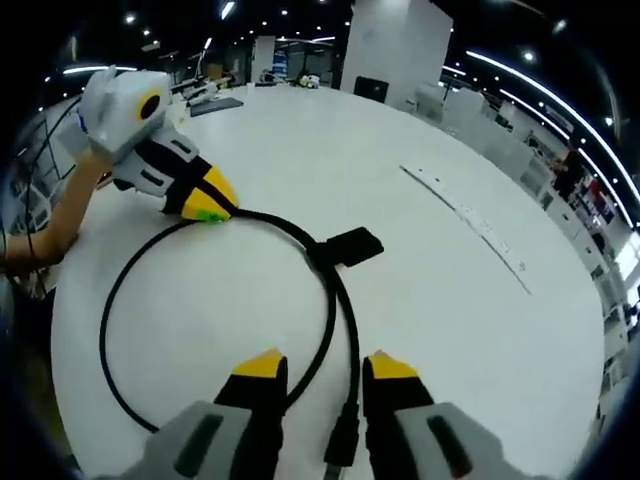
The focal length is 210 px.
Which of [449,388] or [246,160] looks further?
[246,160]

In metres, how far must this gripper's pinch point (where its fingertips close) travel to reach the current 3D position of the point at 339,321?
0.02

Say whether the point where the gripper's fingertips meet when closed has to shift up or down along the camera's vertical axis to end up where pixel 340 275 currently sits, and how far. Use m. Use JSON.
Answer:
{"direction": "up", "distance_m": 0.038}

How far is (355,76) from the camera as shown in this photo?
86.81 inches

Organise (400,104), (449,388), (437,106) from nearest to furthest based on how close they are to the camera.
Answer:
(449,388) → (437,106) → (400,104)

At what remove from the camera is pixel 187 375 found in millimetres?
101

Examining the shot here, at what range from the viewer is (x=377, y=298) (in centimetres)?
15.7

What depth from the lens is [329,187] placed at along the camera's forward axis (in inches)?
9.75

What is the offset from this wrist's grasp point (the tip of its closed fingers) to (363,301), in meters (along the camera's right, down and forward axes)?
(0.019, -0.019, 0.027)

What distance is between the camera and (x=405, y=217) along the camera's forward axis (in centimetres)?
22.7

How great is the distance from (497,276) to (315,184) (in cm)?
25.2

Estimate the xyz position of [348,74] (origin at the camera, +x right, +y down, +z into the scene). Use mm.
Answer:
(376, -2646, 2255)

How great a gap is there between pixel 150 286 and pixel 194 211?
8.0cm

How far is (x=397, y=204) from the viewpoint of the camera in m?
0.24

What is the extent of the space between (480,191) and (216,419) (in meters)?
0.49

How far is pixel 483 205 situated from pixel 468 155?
1.168ft

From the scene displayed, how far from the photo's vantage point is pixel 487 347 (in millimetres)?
131

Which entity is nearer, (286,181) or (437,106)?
(286,181)

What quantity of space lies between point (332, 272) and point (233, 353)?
0.10 meters

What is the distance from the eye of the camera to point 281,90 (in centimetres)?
87.4

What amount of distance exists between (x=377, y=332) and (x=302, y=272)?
0.242ft

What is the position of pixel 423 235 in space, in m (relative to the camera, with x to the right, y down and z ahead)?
(0.110, -0.020, 0.211)

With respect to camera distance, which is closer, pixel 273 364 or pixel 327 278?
pixel 273 364

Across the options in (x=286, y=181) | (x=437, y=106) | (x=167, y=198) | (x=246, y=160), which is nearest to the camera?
(x=167, y=198)

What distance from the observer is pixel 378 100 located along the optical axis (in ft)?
6.82

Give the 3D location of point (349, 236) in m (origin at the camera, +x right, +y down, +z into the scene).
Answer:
(0.025, -0.016, 0.195)

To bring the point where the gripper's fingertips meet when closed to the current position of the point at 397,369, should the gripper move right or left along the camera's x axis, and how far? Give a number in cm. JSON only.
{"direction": "right", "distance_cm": 2.4}
